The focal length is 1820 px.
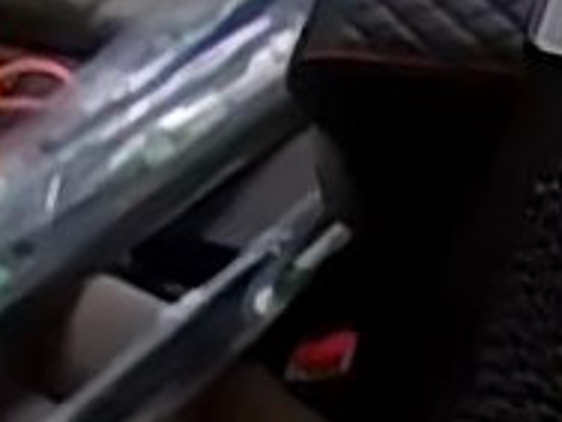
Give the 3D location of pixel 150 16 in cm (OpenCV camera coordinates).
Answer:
(-9.0, -13.4, 126.1)

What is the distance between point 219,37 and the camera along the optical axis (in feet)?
3.99

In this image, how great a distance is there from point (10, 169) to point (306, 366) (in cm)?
22.0

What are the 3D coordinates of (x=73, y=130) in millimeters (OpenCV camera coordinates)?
(-129, -50, 1134)

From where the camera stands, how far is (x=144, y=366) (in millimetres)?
1036

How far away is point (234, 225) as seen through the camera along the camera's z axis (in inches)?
43.92

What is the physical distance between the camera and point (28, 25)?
4.220 ft

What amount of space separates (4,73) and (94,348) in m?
0.25

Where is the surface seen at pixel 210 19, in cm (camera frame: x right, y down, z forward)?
(-4.7, -12.9, 122.8)

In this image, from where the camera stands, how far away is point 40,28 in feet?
4.22

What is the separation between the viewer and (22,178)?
3.634ft

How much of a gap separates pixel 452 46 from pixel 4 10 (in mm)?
450

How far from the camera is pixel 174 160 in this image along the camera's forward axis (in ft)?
3.72

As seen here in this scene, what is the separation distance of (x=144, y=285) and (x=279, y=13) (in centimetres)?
22.9

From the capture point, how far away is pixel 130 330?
3.470 feet

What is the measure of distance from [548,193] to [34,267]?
0.37 metres

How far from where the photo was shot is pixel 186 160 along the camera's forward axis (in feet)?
3.75

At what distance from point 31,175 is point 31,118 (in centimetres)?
4.2
